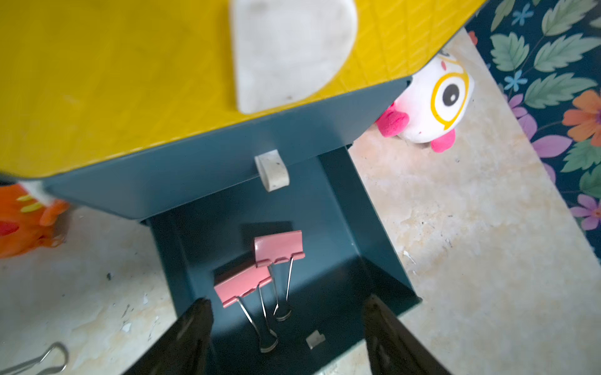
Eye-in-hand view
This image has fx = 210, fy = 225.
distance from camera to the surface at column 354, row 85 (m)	0.096
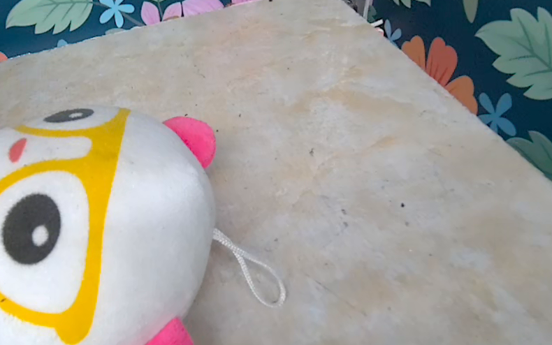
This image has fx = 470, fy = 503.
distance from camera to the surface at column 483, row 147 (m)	0.318
